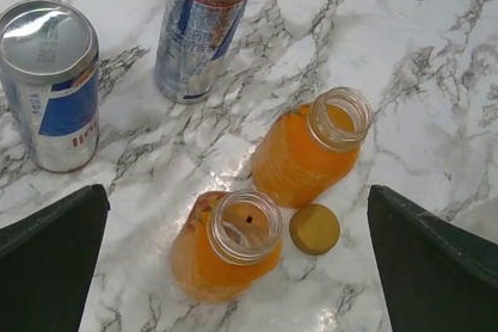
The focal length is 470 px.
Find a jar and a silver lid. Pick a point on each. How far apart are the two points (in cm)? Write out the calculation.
Jar: pixel (308, 149), depth ≈ 30.8 cm
Silver lid: pixel (43, 42), depth ≈ 23.6 cm
Difference across the image ≈ 15.3 cm
Depth difference = 30.8 − 23.6 = 7.2 cm
Total distance = √(difference across the image² + depth difference²) = √(15.3² + 7.2²) = 16.9 cm
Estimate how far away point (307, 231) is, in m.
0.368
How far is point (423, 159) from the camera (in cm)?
44.4
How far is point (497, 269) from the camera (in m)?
0.083
